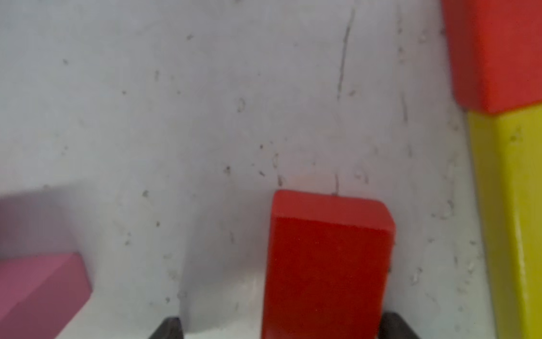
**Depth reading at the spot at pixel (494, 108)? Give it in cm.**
6.5

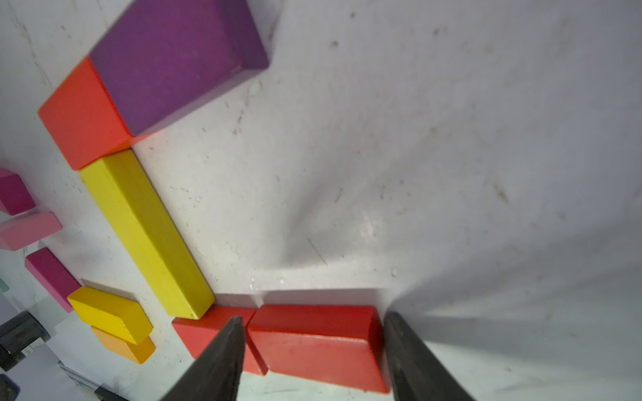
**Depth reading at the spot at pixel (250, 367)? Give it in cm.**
12.9

